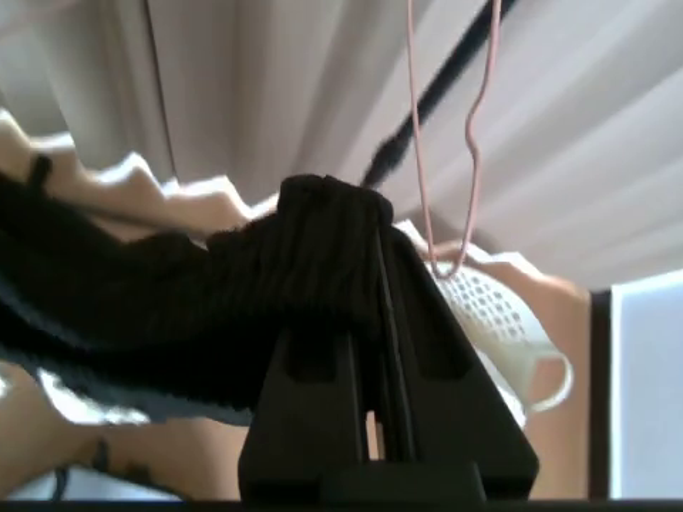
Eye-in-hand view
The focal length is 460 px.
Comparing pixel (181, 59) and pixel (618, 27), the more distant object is pixel (181, 59).
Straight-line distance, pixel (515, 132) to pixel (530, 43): 226 mm.
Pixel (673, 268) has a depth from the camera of 1315 mm.
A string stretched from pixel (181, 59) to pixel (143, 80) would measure 94 mm.
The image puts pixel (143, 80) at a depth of 852 mm.
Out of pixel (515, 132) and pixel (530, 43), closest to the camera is pixel (530, 43).
